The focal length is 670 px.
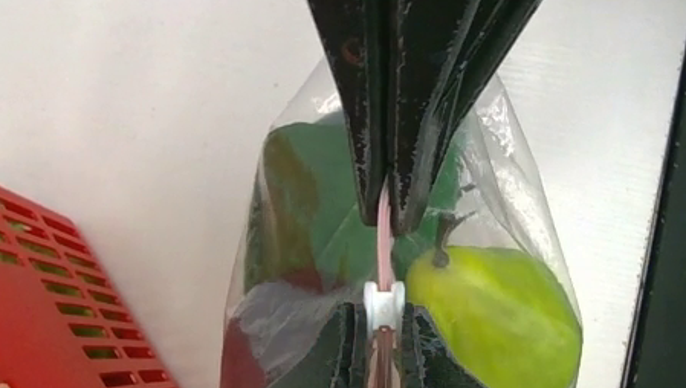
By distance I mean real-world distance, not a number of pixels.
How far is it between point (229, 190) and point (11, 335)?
0.197m

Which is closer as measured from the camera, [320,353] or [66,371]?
[320,353]

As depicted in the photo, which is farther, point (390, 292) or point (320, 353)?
point (390, 292)

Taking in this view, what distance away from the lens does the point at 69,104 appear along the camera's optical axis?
0.515m

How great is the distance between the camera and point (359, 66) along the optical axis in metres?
0.142

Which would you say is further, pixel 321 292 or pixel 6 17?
pixel 6 17

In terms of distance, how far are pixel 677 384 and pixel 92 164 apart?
0.436 meters

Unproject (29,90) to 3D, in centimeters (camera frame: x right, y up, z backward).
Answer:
(-23.4, 7.6, -52.3)

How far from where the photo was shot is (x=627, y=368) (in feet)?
1.364

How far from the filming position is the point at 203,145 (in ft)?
1.606

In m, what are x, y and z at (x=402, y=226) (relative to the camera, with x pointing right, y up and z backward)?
(0.015, -0.009, -0.169)

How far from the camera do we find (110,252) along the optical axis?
0.489m

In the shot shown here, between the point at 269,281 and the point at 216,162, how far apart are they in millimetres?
284

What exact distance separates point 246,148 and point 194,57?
3.18 inches

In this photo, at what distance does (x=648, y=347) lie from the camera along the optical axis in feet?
1.354

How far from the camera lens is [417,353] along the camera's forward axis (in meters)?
0.108

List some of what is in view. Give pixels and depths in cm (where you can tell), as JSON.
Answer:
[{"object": "white slider", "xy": [384, 307], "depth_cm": 14.1}, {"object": "green leafy vegetable", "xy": [327, 208], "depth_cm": 20.7}, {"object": "green fruit", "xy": [497, 323], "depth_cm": 19.5}, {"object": "pink zipper", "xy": [384, 242]}]

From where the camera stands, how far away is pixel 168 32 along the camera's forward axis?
509 mm
